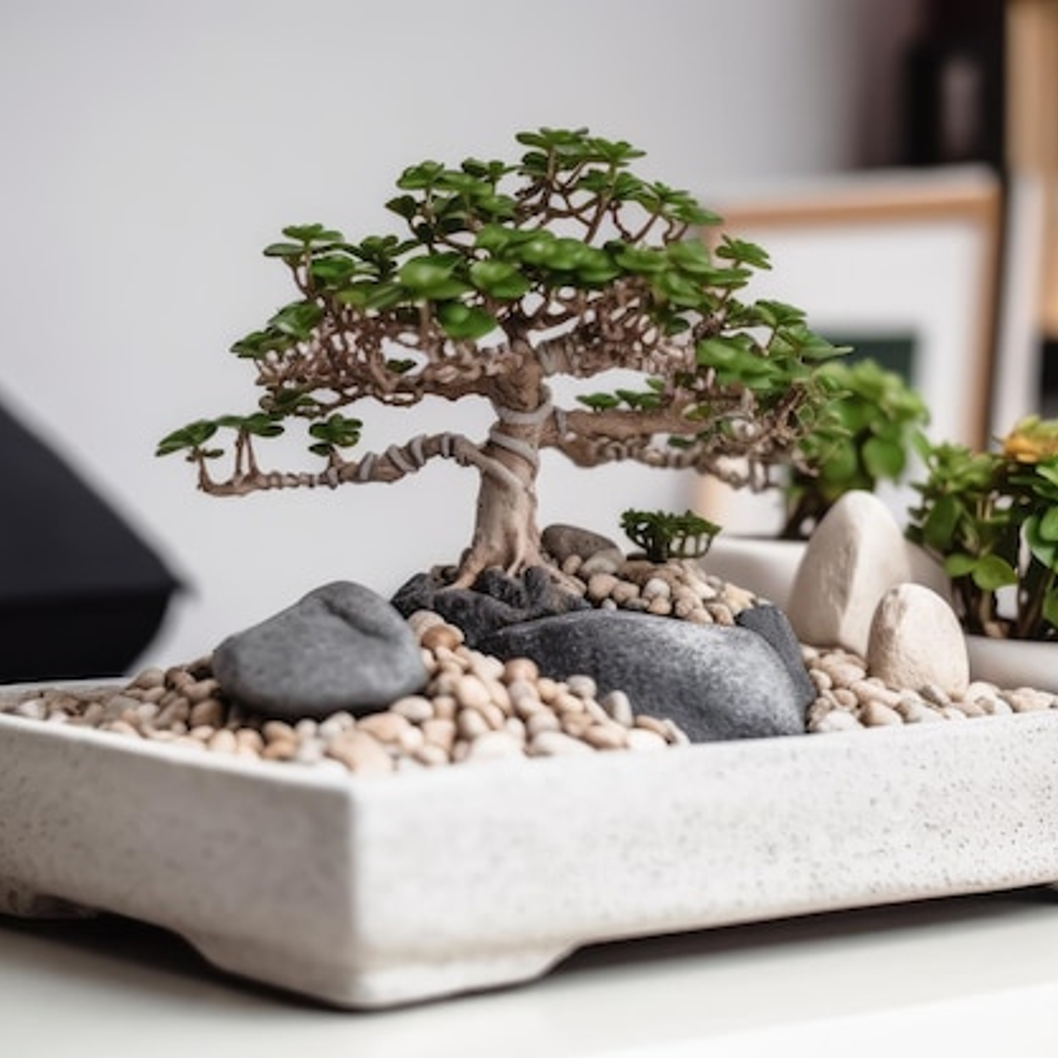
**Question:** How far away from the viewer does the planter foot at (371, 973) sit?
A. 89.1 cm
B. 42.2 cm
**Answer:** A

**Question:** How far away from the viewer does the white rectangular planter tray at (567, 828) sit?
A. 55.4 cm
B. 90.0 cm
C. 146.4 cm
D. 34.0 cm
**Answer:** B

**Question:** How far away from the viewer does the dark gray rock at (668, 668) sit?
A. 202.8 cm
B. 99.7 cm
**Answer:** B

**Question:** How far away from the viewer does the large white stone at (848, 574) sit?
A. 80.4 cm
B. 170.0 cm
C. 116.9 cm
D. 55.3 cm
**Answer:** C

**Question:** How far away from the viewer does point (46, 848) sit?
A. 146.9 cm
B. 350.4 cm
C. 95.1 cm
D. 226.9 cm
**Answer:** C

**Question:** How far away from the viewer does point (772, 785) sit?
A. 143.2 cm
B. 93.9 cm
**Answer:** B

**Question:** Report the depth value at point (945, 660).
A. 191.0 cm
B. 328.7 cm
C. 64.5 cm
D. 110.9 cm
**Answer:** D

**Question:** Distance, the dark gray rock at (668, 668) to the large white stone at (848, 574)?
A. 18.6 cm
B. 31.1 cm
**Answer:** A

